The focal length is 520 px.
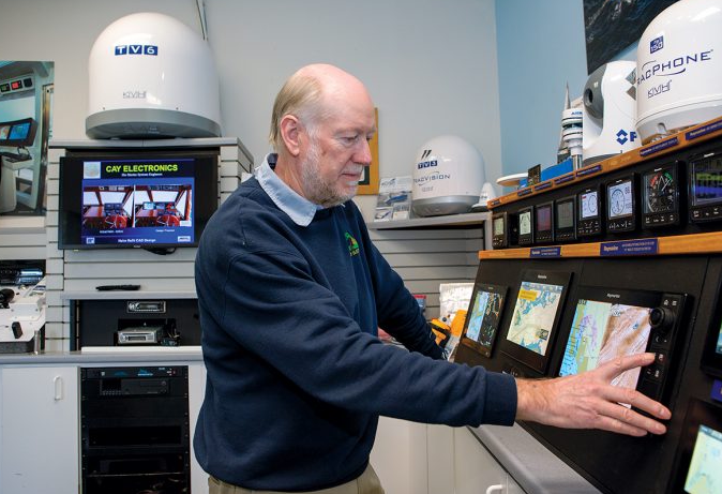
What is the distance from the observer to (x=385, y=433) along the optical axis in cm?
254

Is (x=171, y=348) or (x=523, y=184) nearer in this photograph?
(x=523, y=184)

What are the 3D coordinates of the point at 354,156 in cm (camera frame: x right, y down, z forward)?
(-2, -21, 124)

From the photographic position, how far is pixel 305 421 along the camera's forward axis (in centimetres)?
110

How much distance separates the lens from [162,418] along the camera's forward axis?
8.40 feet

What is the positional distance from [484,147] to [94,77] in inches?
90.0

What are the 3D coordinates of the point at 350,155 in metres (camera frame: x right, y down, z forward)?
(-0.02, -0.21, 1.23)

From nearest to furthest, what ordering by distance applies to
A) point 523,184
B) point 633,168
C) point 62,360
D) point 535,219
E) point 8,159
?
point 633,168 → point 535,219 → point 523,184 → point 62,360 → point 8,159

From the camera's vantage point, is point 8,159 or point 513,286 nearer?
point 513,286

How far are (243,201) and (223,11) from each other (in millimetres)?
2716

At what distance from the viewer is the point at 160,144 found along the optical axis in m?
2.77

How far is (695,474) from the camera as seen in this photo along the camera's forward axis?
0.72 meters

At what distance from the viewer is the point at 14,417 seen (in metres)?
2.49

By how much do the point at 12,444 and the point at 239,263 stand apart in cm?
224

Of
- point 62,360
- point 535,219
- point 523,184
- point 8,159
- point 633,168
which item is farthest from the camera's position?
point 8,159

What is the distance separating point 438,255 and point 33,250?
2.49 metres

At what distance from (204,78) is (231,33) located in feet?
2.63

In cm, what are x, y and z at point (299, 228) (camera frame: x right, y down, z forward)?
(-14, -4, 119)

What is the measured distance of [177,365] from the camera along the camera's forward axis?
256 cm

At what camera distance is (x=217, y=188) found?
9.05 ft

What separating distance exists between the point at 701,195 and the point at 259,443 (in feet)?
3.04

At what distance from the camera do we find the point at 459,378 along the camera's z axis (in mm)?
848

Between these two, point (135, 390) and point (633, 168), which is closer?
point (633, 168)
